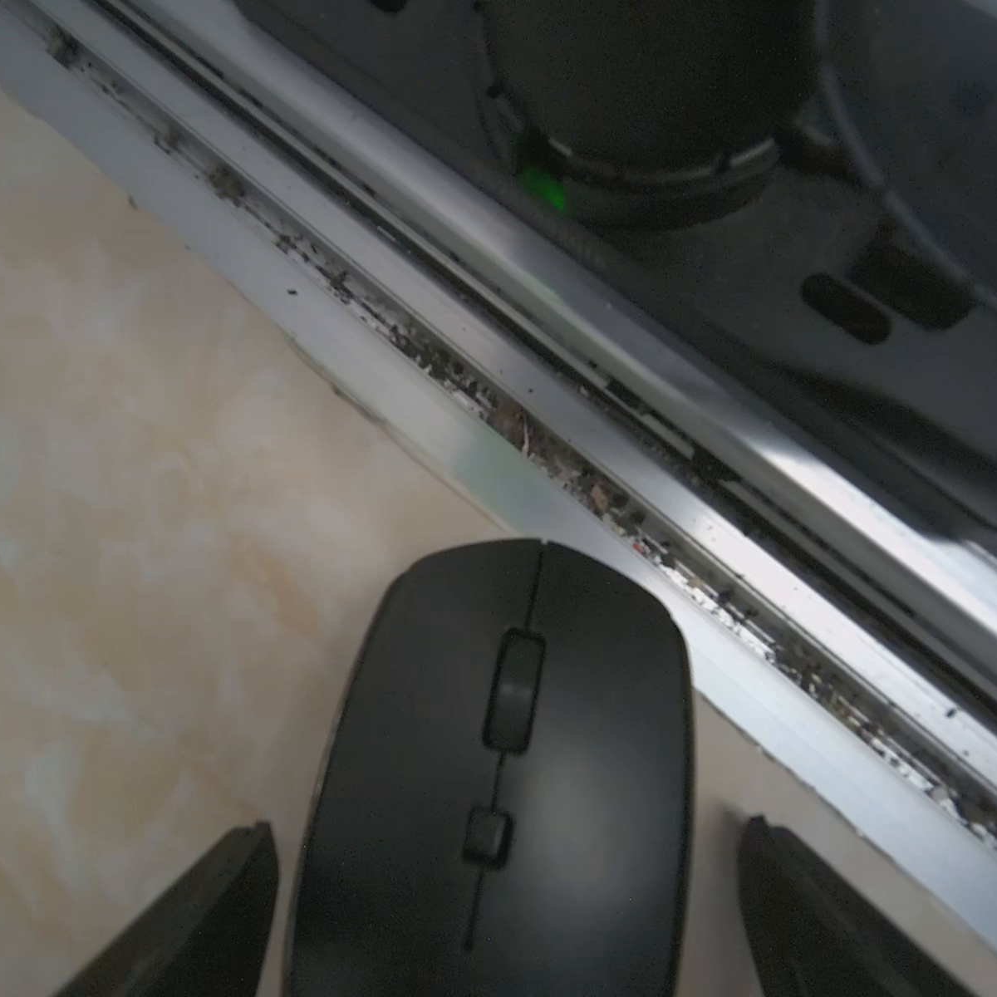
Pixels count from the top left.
Prompt: left or right to line up w/ the metal rail @ 803,528?
Response: right

Prompt: How far in the gripper's pointing direction does the metal rail @ 803,528 lie beyond the fingertips in centimetres?
Response: 3.0

